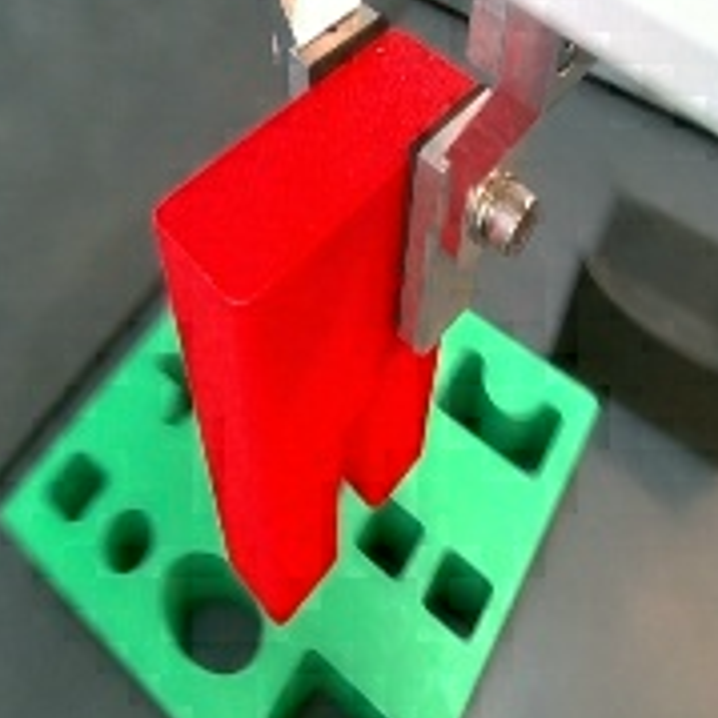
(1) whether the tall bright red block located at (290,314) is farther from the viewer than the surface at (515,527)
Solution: Nope
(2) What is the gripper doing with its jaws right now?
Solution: It is holding a red block with two prongs pointing down.
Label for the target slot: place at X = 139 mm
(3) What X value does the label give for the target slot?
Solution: The label gives an X value of 139 mm.
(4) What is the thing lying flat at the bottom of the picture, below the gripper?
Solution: A green board with shaped holes
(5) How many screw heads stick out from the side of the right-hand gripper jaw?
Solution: There is one screw head.
